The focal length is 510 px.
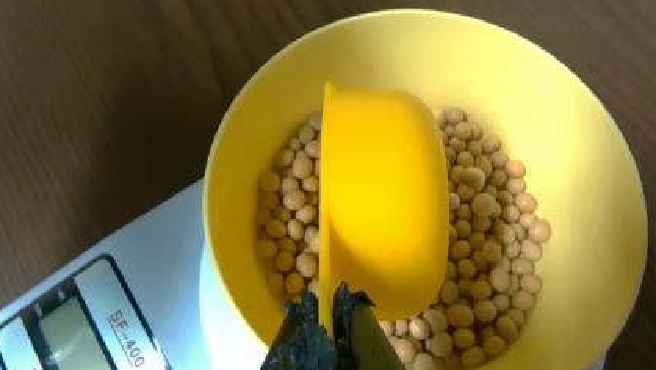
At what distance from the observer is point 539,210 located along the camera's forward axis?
17.5cm

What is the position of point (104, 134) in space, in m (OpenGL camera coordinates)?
(-0.107, 0.024, -0.238)

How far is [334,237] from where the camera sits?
11.1cm

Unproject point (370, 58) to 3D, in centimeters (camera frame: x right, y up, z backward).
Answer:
(1.4, 4.2, -16.9)

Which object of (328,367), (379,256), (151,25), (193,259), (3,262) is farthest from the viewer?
(151,25)

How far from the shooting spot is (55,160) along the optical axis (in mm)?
234

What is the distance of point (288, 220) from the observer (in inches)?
6.67

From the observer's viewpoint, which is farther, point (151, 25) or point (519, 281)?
point (151, 25)

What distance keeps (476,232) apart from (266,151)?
75 millimetres

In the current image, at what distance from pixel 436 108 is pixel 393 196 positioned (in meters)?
0.080

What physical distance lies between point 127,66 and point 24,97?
5.3cm

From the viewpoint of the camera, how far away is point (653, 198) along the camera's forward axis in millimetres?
226

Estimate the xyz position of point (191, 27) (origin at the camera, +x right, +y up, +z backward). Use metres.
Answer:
(-0.071, 0.082, -0.259)

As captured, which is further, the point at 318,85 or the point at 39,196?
the point at 39,196

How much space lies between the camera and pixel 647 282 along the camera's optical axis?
0.702 ft

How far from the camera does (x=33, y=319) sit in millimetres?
193

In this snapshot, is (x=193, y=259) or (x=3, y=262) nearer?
(x=193, y=259)

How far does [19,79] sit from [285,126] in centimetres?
16.4

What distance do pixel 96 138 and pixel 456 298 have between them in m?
0.177

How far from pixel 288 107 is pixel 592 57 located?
170 mm

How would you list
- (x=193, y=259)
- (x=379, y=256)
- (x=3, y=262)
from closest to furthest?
(x=379, y=256) < (x=193, y=259) < (x=3, y=262)

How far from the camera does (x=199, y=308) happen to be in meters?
0.189

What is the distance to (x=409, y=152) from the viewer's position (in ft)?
0.382
